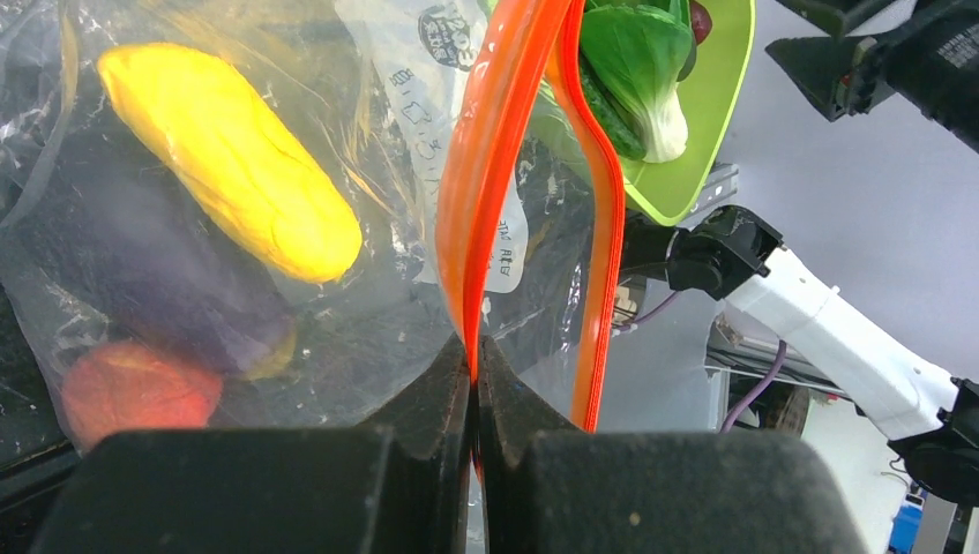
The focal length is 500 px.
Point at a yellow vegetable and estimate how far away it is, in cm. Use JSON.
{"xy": [188, 104], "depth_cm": 19.3}
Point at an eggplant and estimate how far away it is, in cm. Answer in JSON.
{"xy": [120, 237], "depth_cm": 24.5}
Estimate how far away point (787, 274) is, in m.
0.454
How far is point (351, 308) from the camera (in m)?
0.361
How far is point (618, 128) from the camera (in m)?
0.485
